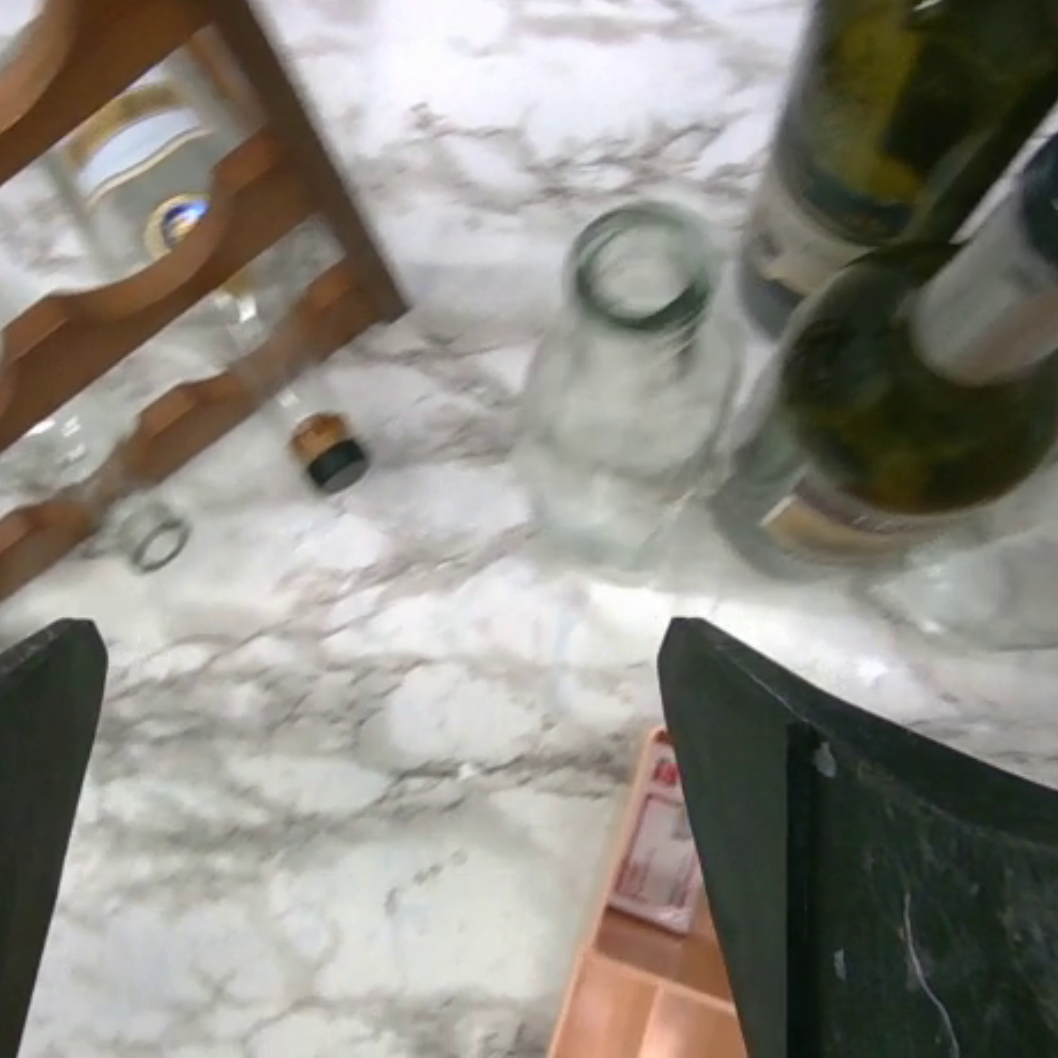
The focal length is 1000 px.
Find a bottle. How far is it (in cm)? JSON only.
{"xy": [913, 399], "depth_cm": 23.8}
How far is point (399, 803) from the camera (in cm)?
44.6
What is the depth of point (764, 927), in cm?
10.6
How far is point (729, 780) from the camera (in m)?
0.117
